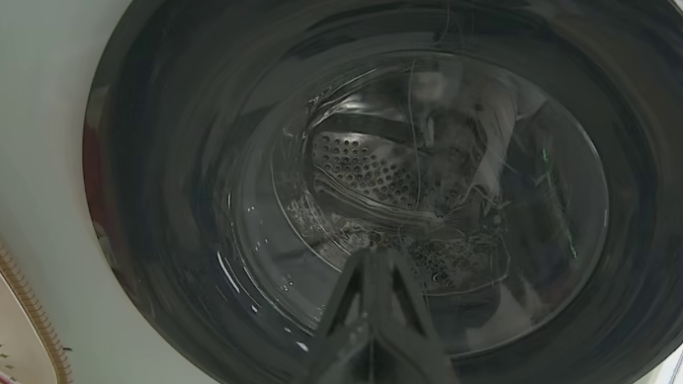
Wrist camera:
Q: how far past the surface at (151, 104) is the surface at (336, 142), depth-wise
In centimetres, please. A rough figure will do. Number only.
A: 6
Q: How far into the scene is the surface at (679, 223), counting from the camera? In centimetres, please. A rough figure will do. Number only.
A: 31
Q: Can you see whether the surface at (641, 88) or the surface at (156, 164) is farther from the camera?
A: surface at (156, 164)
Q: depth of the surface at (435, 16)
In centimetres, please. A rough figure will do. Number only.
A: 31
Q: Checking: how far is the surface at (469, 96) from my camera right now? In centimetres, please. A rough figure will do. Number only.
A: 35
